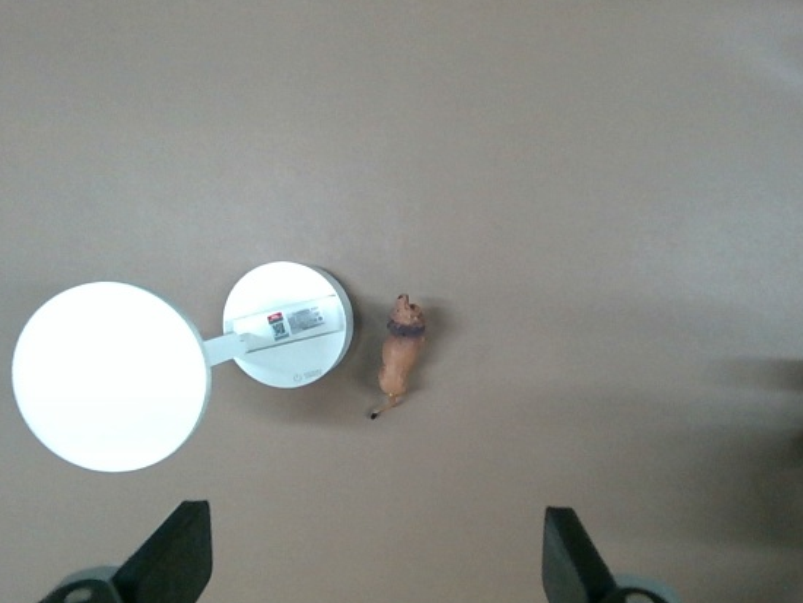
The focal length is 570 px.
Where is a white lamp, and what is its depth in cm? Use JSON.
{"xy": [111, 365], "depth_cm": 34.1}
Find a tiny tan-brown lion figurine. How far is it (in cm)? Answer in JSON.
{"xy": [403, 343], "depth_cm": 48.7}
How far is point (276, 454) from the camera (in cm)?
57.2
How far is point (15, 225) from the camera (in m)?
0.57
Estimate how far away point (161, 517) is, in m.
0.59
